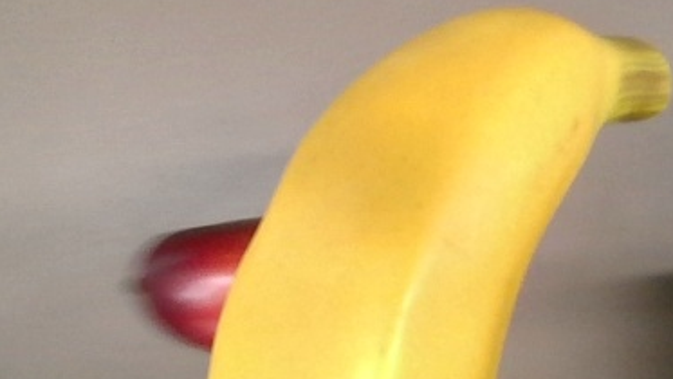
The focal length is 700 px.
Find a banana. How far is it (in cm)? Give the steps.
Pixel: (376, 291)
Opposite edges: (243, 258), (497, 367)
Span in the image = sqrt((497 - 243)^2 + (367 - 258)^2) = 276 px
Real span ≈ 4.0 cm
Distance = focal length * real span / span in the image = 700 * 4.0 / 276 = 10.1 cm
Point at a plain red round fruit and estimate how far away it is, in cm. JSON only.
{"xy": [190, 268], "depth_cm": 32.6}
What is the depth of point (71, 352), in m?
0.394
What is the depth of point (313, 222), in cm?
10.0
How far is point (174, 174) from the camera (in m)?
0.377
